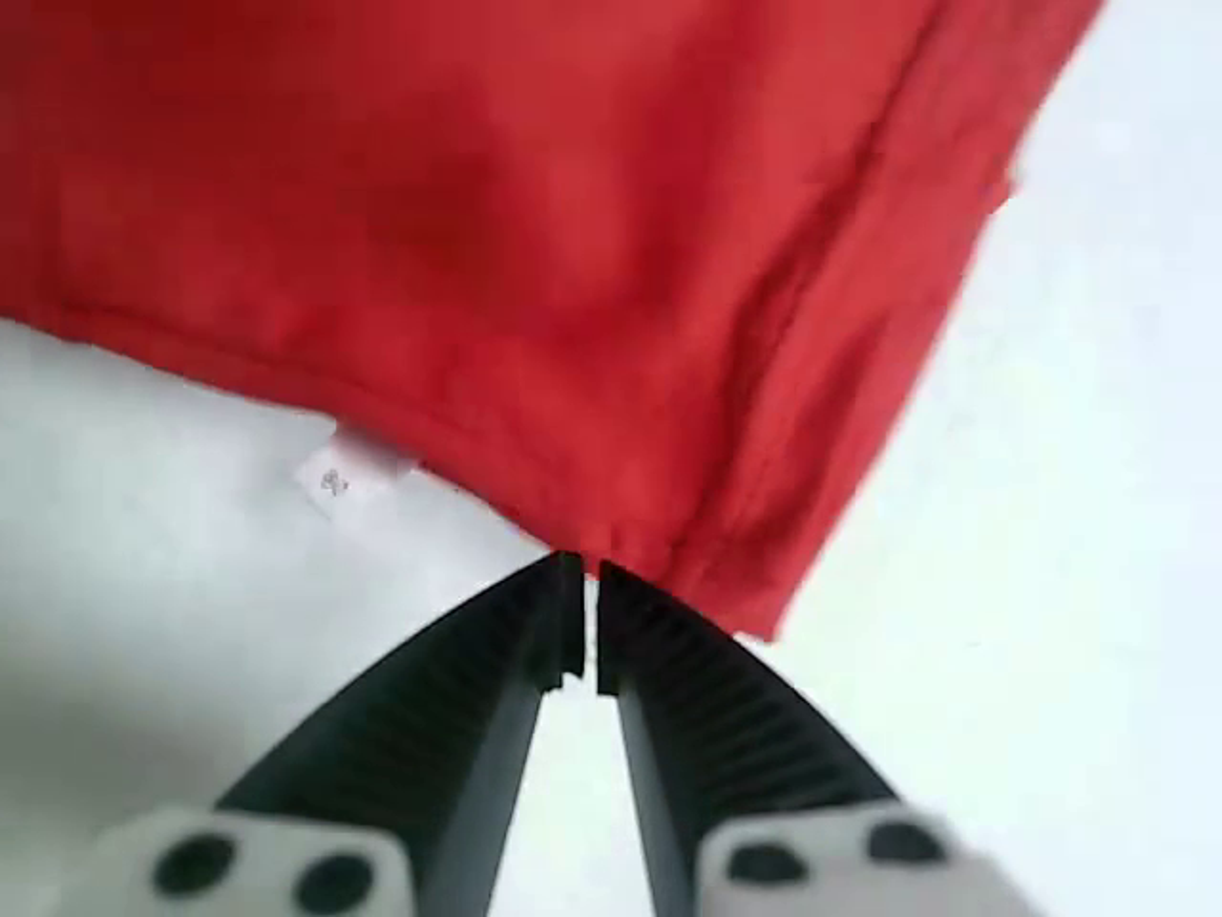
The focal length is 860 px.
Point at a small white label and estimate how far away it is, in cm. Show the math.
Pixel: (354, 467)
Opposite edges: (324, 443), (377, 496)
Size in the image = √((377 - 324)² + (496 - 443)²) = 75 px
True size ≈ 1.5 cm
Distance from the camera = focal length · true size / size in the image = 860 · 1.5 / 75 = 17.2 cm
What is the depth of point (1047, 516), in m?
0.187
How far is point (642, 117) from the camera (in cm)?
15.6
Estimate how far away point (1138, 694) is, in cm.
20.0
